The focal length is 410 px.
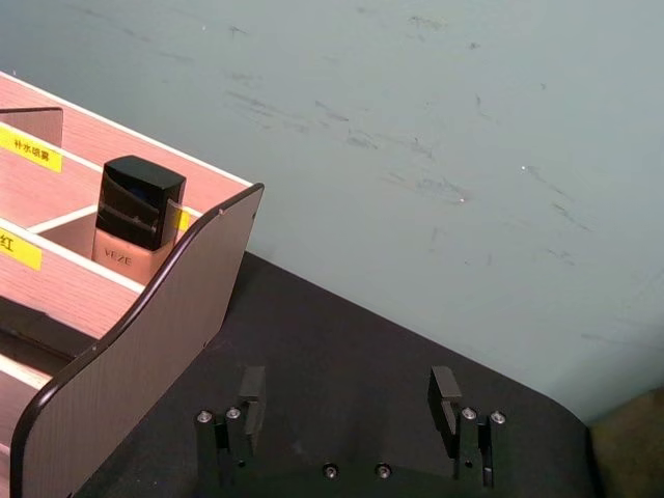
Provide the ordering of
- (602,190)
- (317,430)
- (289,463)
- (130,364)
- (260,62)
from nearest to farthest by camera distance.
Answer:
(130,364) → (289,463) → (317,430) → (602,190) → (260,62)

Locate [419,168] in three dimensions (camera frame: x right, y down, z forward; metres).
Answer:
(0.090, -0.081, 0.408)

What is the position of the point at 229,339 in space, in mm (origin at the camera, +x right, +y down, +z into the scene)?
(-84, 76, 343)

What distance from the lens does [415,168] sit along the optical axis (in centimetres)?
40.9

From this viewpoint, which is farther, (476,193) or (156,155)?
(476,193)

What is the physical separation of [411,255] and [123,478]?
323 mm

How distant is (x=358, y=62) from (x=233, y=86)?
135mm

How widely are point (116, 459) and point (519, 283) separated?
0.382 meters

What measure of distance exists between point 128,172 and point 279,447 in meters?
0.198

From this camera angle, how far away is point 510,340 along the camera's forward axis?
450mm

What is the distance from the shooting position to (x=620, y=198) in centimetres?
37.0

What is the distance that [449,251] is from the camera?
16.96 inches

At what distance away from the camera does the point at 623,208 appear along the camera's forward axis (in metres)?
0.373

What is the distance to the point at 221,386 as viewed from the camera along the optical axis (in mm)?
299

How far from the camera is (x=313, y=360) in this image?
358 mm

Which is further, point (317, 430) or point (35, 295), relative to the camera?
point (317, 430)

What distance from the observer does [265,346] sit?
35.2cm

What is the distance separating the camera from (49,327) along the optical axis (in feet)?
0.695

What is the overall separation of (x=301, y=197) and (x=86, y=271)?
0.903ft

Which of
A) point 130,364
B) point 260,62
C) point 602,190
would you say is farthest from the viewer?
point 260,62

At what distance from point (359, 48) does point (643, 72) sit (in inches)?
9.42

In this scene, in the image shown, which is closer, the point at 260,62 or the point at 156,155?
the point at 156,155

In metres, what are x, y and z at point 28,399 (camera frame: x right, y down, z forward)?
(-0.119, 0.060, 0.161)
